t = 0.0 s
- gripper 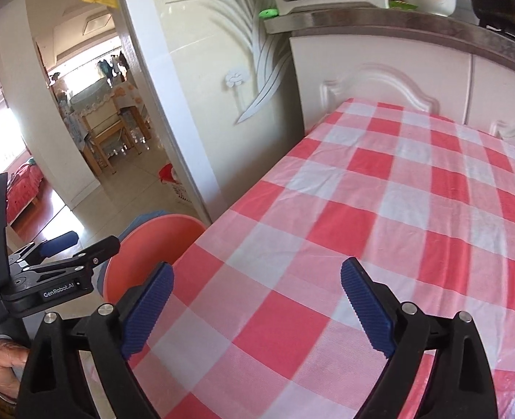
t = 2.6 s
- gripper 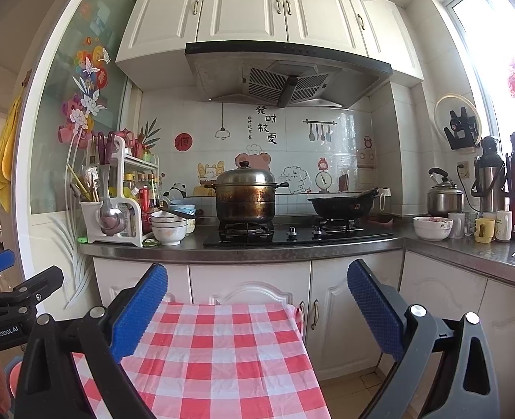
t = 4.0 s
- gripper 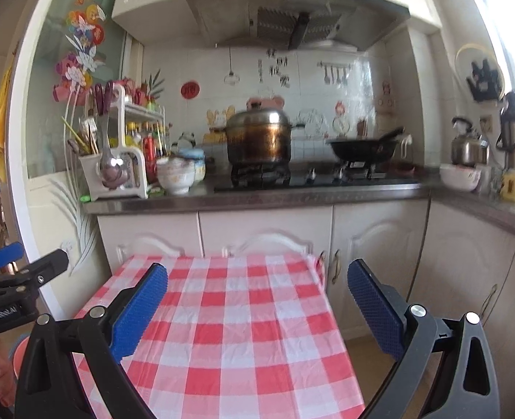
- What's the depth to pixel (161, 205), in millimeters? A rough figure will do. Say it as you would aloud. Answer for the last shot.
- Six hundred thirty millimetres
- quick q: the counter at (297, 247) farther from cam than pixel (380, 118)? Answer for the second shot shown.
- No
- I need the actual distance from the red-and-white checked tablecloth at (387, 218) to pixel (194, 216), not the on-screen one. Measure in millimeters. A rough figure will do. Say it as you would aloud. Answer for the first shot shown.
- One thousand seventy-nine millimetres
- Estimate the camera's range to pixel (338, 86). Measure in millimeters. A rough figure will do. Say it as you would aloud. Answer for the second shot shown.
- Nine hundred eighty-two millimetres
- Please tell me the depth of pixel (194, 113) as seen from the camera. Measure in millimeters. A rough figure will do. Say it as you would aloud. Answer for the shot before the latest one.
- One thousand one hundred sixty-four millimetres
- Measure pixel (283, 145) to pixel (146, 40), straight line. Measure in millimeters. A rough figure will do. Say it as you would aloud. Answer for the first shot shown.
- Five hundred two millimetres
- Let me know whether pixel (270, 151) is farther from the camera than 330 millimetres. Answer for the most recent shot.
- Yes
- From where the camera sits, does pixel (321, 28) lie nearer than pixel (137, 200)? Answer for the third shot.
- No
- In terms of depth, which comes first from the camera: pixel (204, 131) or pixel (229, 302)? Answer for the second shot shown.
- Pixel (229, 302)
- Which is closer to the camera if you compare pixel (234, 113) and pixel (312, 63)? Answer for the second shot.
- Pixel (312, 63)
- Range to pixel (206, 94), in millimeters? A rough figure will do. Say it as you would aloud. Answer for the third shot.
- One thousand thirty-three millimetres
